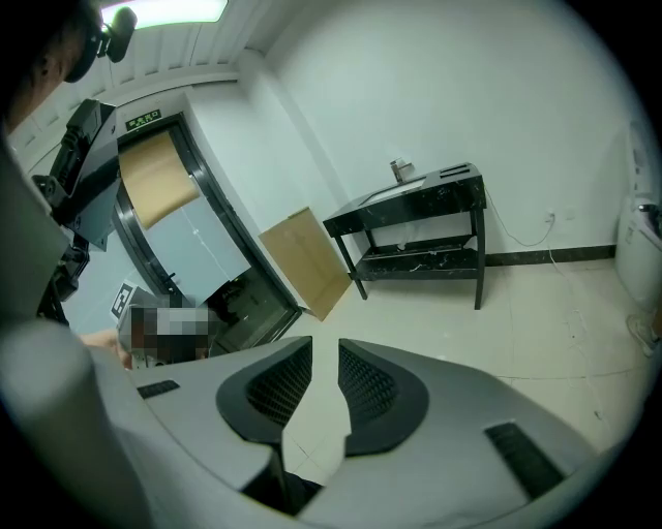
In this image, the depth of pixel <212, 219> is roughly 1195 mm.
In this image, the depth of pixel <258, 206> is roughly 1166 mm.
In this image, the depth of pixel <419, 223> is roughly 1170 mm.
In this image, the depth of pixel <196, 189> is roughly 1076 mm.
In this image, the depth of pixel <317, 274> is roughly 1496 mm.
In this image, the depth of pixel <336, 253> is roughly 1690 mm.
